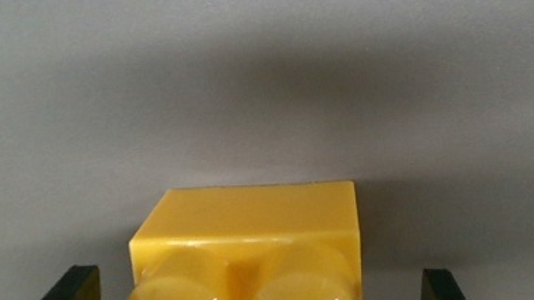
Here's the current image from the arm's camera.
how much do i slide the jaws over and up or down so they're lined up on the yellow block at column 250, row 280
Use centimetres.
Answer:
left: 0.2 cm; up: 0.8 cm
